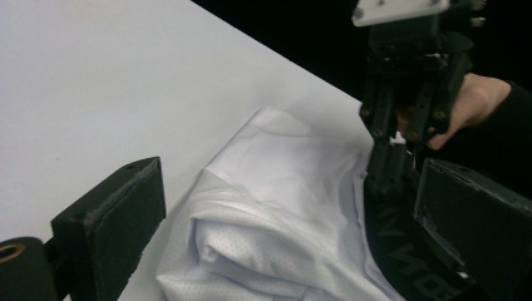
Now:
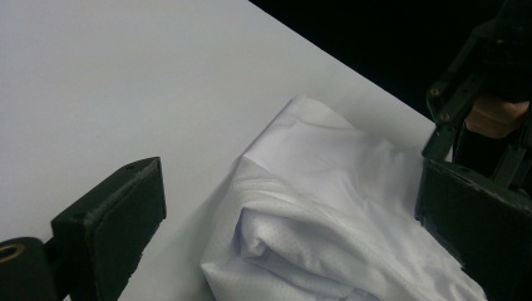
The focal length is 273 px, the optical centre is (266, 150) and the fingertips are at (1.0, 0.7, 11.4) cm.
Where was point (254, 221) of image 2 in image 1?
[205, 230]
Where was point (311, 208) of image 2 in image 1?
[265, 214]
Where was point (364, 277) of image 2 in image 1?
[314, 274]
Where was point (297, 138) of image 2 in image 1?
[260, 148]
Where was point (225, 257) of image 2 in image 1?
[182, 267]
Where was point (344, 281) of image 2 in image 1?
[296, 280]
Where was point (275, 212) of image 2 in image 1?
[223, 220]
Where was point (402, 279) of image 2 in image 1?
[349, 272]
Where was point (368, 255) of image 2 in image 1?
[315, 253]
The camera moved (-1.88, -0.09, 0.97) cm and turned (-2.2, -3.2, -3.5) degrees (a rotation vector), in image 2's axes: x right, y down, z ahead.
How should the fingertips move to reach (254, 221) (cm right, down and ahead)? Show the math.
Match in image 1: (205, 230)
Lens distortion: small
With the camera's turn undone = (205, 230) rotated by (2.2, 3.2, 3.5) degrees = (217, 215)
Disparity in x = 217 - 254 = -37 px
Pixels from centre = 217 - 266 = -49 px
Depth = (focal length * move right - pixels from centre * move ahead) / disparity = (273 * (-1.88) - (-49) * 0.97) / (-37) = (-513.24 - (-47.53)) / (-37) = -465.71 / (-37) = 12.6 cm
Right of the camera = (x - centre x) * depth / focal length = (254 - 266) * 12.6 / 273 = -0.6 cm
Down from the camera = (y - centre y) * depth / focal length = (221 - 150) * 12.6 / 273 = 3.3 cm
Offset = (right, down, depth) - fingertips = (-0.6, 3.3, 12.6) - (1.0, 0.7, 11.4) = (-1.6, 2.6, 1.2) cm
Between the fingers? no
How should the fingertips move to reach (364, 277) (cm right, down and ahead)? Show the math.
Match in image 1: (314, 274)
Lens distortion: small
With the camera's turn undone = (314, 274) rotated by (2.2, 3.2, 3.5) degrees = (322, 266)
Disparity in x = 322 - 364 = -42 px
Pixels from centre = 322 - 266 = 56 px
Depth = (focal length * move right - pixels from centre * move ahead) / disparity = (273 * (-1.88) - 56 * 0.97) / (-42) = (-513.24 - 54.32) / (-42) = -567.56 / (-42) = 13.5 cm
Right of the camera = (x - centre x) * depth / focal length = (364 - 266) * 13.5 / 273 = 4.8 cm
Down from the camera = (y - centre y) * depth / focal length = (277 - 150) * 13.5 / 273 = 6.3 cm
Offset = (right, down, depth) - fingertips = (4.8, 6.3, 13.5) - (1.0, 0.7, 11.4) = (3.8, 5.6, 2.1) cm
Between the fingers? no
